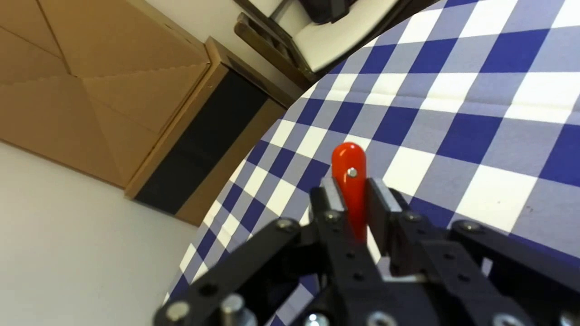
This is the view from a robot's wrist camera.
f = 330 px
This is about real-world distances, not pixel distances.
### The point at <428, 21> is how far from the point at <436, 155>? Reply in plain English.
About 181 mm apart.

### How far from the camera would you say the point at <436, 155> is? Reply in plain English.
I'd say 302 mm.

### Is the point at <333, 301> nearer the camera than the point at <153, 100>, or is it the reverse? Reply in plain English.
The point at <333, 301> sits closer.

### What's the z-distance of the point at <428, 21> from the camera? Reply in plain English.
The camera is 385 mm from the point at <428, 21>.

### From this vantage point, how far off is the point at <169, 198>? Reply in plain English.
1213 mm.

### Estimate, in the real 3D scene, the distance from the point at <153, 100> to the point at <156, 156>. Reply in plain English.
Just about 192 mm.

